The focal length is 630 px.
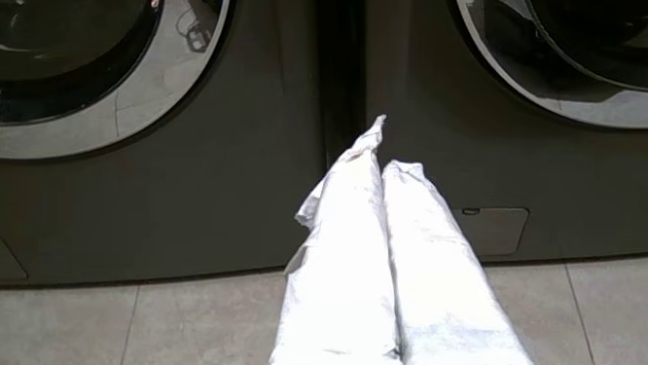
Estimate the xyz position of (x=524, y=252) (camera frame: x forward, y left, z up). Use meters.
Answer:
(0.971, -0.313, -0.109)

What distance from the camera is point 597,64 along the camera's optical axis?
2.293ft

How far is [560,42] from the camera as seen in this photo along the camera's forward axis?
0.677 m

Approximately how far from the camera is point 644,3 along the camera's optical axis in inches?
25.79

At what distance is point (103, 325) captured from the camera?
38.18 inches

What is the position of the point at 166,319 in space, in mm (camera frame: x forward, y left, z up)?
(973, 243, -213)

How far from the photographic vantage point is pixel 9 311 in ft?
3.252

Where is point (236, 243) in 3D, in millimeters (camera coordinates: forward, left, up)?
(952, 130, -93)

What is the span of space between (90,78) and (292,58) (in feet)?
0.749

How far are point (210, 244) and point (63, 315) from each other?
27.1 centimetres

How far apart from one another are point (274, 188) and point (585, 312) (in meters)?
0.503

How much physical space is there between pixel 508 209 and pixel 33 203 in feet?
2.151

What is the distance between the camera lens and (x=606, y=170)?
83.9cm

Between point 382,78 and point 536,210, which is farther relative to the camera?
point 536,210

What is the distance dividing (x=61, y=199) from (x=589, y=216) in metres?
0.741

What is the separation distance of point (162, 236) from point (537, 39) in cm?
57.1

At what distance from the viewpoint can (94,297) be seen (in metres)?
1.004

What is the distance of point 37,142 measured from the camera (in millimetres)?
749

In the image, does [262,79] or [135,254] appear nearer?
[262,79]

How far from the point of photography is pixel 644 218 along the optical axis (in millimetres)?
922

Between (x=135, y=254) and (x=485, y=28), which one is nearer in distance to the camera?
(x=485, y=28)
